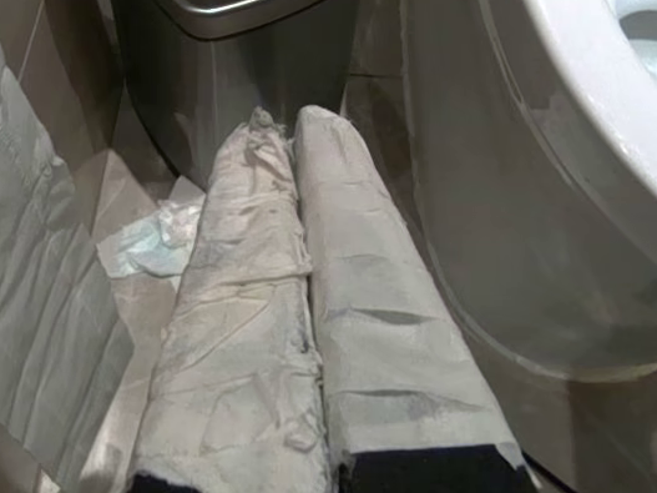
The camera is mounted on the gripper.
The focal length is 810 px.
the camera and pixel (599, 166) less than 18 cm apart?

No.

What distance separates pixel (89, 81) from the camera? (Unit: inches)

Around 29.6 in.

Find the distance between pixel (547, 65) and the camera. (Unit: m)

Around 0.441 m.

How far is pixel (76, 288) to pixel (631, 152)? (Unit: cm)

Around 27.4 cm.

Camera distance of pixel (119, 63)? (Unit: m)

Around 0.847 m.

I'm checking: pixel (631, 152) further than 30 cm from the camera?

Yes.

